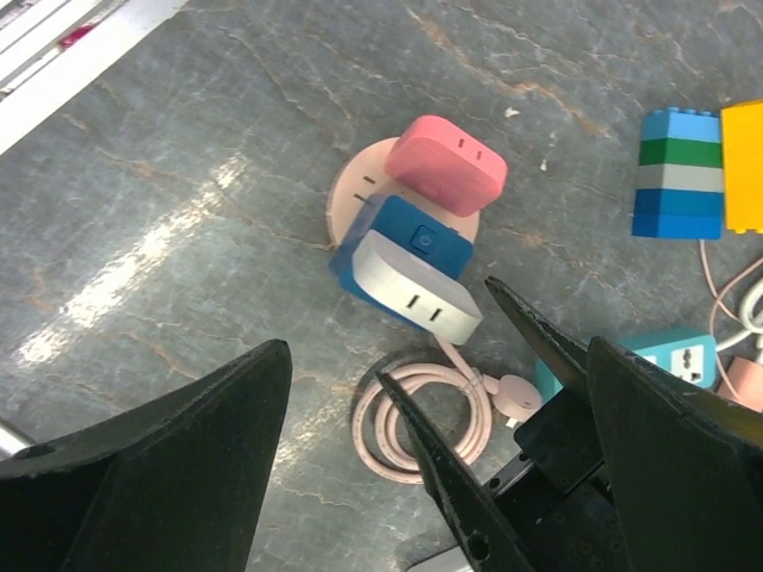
- If the pink cube located at (446, 162) tows the teal socket located at (688, 354) behind it, which way is the pair heading in the image, left or right?
- Left.
- Which way would you flick the teal socket located at (688, 354), right or left from the camera's view, to shrink its gap to the blue socket located at (417, 238)?
- Left.
- If y coordinates were measured upward from the bottom edge of the photo, which of the blue socket located at (417, 238) or the teal socket located at (688, 354) would have the larger y?
- The blue socket.
- Dragging both straight at the camera, does the blue socket located at (417, 238) reach it before the teal socket located at (688, 354)?
- Yes.
- Does `assert z(the white plug located at (416, 280)) >= z(the teal socket located at (688, 354))` pass, with z the distance along the camera's optical axis?
- No.
